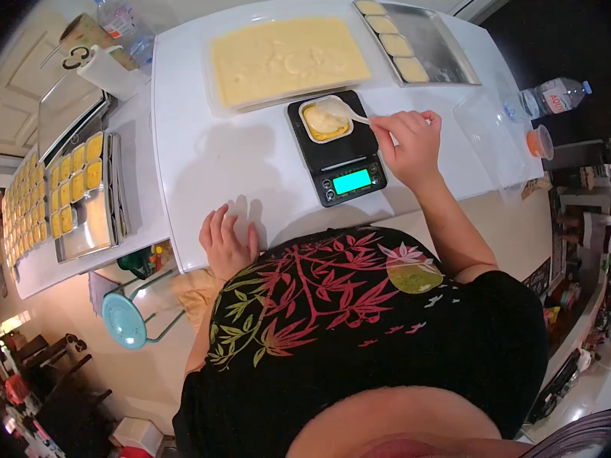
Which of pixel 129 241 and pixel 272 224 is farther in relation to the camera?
pixel 129 241

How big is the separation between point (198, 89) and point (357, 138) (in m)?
0.33

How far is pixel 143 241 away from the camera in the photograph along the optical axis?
48.4cm

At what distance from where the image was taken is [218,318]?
0.783 ft

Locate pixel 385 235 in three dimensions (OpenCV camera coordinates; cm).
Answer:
(9.3, 0.7, 26.0)

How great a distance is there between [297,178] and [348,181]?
0.296 ft

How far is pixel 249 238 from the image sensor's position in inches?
15.00

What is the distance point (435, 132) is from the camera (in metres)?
0.26

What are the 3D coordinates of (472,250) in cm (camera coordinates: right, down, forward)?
(25.1, 2.9, 28.6)

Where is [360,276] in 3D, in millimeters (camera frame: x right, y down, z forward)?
(54, 46, 221)

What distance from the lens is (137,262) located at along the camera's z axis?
0.87 meters

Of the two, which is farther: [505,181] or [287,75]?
[505,181]

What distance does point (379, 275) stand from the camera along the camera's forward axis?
217mm

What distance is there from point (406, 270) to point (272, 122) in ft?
1.09

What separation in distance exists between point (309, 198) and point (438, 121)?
0.819 feet

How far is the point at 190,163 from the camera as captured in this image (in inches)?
15.07

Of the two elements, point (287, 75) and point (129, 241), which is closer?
point (287, 75)

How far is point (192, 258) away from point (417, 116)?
1.428 feet

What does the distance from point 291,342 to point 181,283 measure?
1190 millimetres

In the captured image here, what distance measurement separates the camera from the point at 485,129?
427 millimetres

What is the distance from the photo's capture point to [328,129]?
0.35 m
